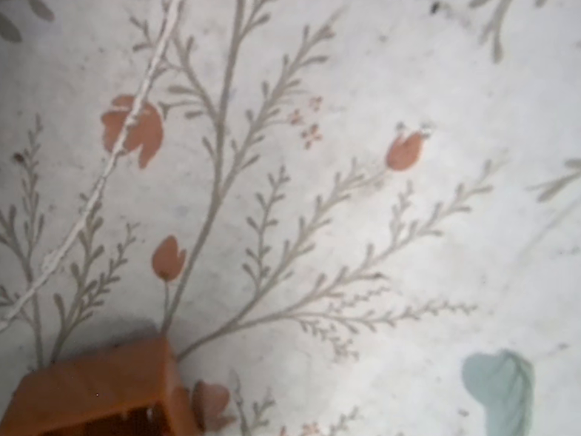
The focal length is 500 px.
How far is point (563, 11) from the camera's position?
0.103m

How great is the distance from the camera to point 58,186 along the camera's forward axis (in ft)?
0.293

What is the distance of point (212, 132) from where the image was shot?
9.4 cm

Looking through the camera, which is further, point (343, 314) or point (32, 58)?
point (343, 314)

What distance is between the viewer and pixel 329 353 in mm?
110

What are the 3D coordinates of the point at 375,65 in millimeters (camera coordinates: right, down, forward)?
(14, -25, 98)

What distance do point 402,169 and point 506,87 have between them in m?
0.021

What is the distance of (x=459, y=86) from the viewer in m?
0.102

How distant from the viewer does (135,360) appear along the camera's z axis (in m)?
0.093

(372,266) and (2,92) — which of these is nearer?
(2,92)

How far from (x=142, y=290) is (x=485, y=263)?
0.218ft

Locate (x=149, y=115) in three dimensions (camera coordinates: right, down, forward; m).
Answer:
(-0.026, -0.018, 0.090)

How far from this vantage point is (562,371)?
0.399 feet

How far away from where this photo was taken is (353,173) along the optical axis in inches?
4.01

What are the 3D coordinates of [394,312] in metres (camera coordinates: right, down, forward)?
(0.019, 0.017, 0.111)

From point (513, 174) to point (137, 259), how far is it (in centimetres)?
7.1

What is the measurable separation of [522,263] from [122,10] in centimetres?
8.8

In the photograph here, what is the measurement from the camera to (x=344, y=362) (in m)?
0.111

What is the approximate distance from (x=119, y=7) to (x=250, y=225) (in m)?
0.045

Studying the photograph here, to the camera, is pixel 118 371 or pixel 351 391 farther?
pixel 351 391

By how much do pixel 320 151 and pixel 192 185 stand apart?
0.080 ft
